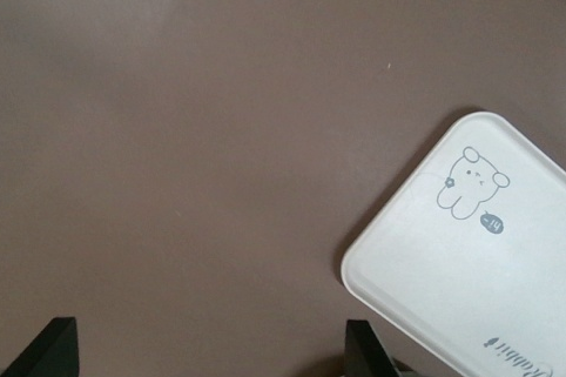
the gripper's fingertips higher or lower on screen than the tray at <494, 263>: lower
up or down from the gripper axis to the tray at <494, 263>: down
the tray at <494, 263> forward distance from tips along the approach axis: 298 millimeters
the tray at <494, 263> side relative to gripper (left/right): right
